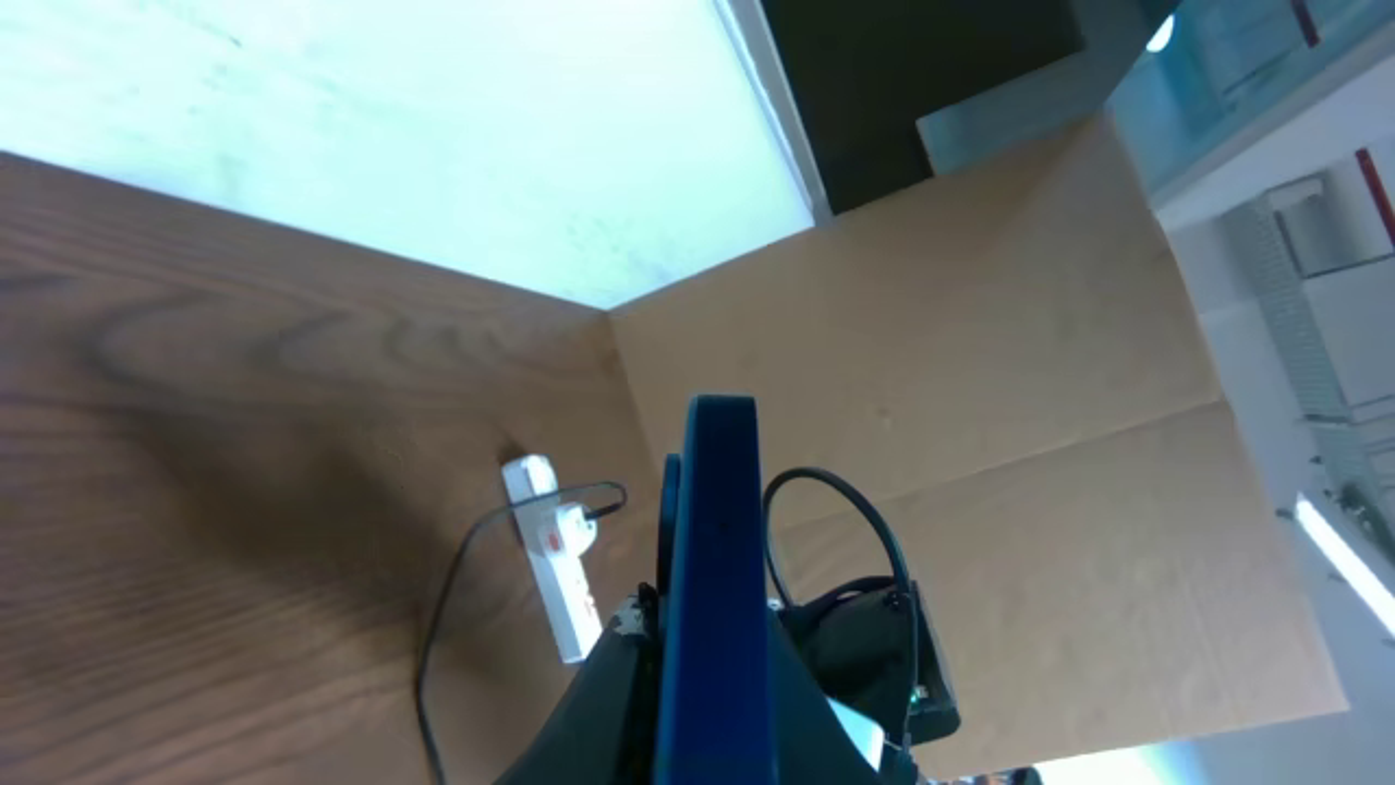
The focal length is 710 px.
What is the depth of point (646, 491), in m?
1.061
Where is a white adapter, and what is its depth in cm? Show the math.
Location: (554, 524)
Edges: (533, 565), (588, 547)
Apparent span = √((588 - 533)² + (565 - 547)²) = 58 px
Actual span ≈ 5.9 cm
Depth = focal length · actual span / apparent span = 710 · 5.9 / 58 = 72.2 cm
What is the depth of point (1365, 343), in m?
2.667
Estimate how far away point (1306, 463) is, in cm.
306.4
